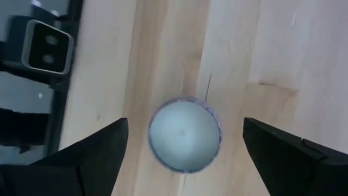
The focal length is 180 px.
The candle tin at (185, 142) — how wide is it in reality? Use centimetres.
5.9 centimetres

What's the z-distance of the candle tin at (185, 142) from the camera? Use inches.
5.6 inches

